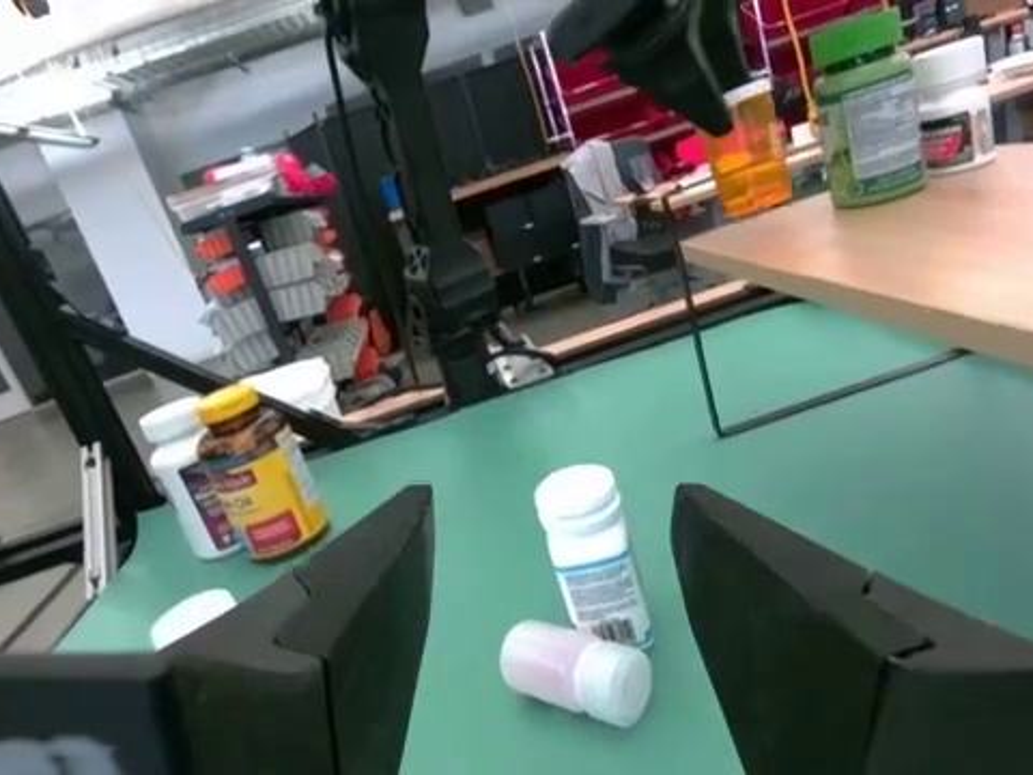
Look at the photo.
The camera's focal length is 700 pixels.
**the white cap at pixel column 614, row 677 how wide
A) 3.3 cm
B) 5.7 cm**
A) 3.3 cm

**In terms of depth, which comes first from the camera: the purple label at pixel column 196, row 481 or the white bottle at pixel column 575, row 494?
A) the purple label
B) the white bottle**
B) the white bottle

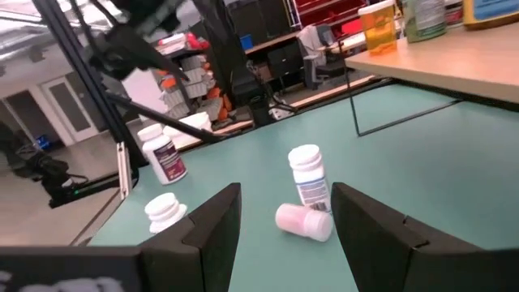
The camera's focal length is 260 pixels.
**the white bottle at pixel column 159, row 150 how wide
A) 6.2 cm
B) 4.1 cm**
A) 6.2 cm

